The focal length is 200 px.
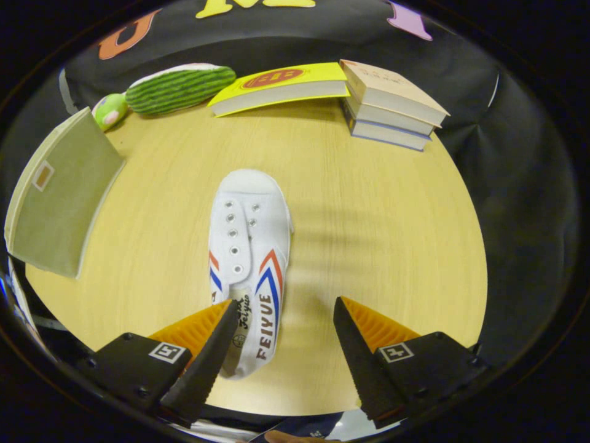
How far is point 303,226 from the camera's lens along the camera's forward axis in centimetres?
24.4

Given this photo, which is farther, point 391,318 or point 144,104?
point 144,104

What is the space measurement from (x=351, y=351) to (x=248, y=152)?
0.32 meters

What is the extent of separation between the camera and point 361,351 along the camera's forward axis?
0.258 ft

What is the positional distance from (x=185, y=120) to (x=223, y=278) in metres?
0.41

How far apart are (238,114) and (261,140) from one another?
124 millimetres

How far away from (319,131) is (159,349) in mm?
405

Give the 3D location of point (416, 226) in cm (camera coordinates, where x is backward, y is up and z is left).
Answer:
(-26.1, -0.7, -18.6)

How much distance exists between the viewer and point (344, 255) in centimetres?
23.2

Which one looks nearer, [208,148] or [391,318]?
[391,318]

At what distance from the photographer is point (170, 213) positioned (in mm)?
233

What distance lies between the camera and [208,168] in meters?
0.28

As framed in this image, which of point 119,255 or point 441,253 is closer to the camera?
point 119,255

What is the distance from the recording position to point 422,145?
12.90 inches

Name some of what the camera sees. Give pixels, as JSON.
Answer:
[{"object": "box", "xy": [59, 197]}, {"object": "white canvas shoe", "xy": [250, 264]}]

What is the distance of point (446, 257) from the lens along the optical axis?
24.1 centimetres

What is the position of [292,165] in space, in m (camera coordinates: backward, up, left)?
(-0.291, 0.097, 0.003)

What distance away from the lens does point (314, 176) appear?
0.28 m
